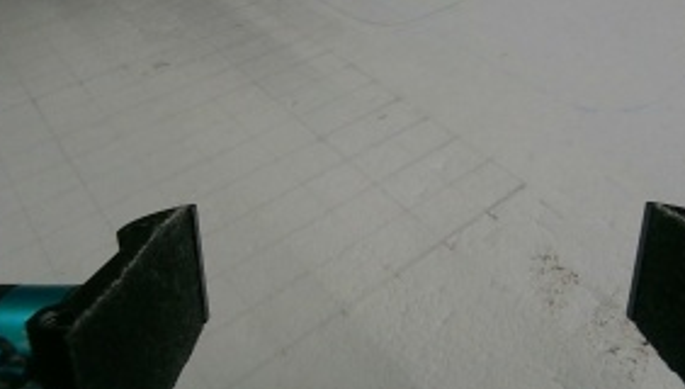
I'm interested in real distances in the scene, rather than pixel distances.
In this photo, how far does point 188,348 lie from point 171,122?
0.179 m

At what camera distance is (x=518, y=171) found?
22.2 cm

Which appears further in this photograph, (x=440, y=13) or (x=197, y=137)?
(x=440, y=13)

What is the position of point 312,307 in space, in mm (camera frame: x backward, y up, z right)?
(-178, -38, -10)

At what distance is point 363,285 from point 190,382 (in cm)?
6.4

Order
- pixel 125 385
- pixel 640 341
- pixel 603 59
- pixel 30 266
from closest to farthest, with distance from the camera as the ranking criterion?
pixel 125 385 → pixel 640 341 → pixel 30 266 → pixel 603 59

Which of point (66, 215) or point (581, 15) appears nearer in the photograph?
point (66, 215)

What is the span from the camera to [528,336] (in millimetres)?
166

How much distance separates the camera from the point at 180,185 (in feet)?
0.733

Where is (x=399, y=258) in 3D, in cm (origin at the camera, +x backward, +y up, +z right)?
(-19.1, -2.4, 2.1)

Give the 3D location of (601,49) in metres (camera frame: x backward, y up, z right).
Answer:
(-0.288, 0.080, 0.143)

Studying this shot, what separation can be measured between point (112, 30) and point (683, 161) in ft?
1.029

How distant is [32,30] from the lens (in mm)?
327

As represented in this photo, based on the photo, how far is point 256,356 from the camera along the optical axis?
0.545ft

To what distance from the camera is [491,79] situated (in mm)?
272

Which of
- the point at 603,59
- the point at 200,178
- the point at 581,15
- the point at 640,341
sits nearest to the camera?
the point at 640,341

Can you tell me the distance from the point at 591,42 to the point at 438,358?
0.219 meters

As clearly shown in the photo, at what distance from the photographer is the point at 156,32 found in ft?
1.045

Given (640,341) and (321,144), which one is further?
(321,144)

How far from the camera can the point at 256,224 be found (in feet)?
0.676

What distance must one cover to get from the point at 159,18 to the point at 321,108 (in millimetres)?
143

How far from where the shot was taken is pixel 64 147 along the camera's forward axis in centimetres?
24.5

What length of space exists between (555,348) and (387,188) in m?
0.089
